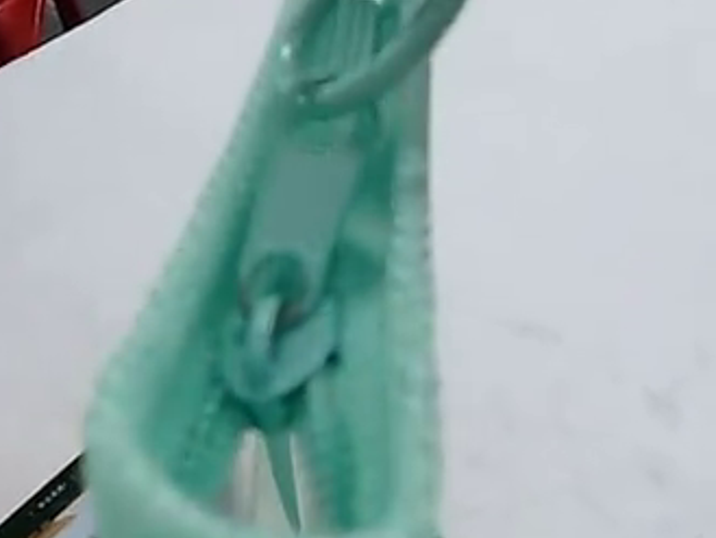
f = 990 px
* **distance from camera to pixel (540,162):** 40.7 centimeters.
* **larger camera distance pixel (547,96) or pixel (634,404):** Pixel (547,96).
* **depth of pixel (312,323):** 9.0 centimeters.
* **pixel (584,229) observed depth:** 38.2 centimeters.
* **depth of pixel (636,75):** 44.3 centimeters.
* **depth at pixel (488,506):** 30.6 centimeters.
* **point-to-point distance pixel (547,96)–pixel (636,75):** 4.2 centimeters.
